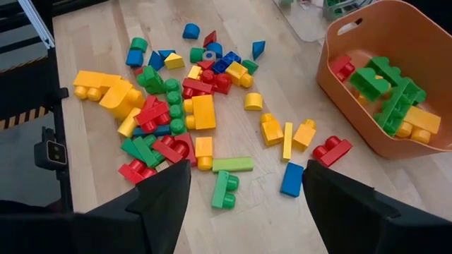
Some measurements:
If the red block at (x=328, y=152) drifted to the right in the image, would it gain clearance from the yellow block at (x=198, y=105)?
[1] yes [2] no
1
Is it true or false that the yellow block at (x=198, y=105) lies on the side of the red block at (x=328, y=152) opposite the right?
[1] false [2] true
2
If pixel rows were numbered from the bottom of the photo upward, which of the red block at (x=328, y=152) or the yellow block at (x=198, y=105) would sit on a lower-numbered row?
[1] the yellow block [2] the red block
2
